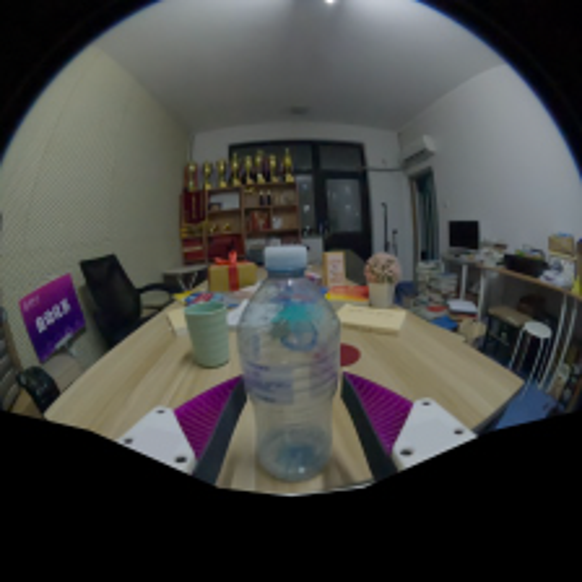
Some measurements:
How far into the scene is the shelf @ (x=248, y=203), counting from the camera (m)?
3.282m
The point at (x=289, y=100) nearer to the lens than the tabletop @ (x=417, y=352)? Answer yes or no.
No
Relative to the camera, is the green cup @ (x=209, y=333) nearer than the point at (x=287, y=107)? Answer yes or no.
Yes
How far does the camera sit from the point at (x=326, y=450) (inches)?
6.2in
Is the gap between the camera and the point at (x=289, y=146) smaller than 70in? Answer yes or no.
No
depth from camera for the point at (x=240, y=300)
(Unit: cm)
79.3cm
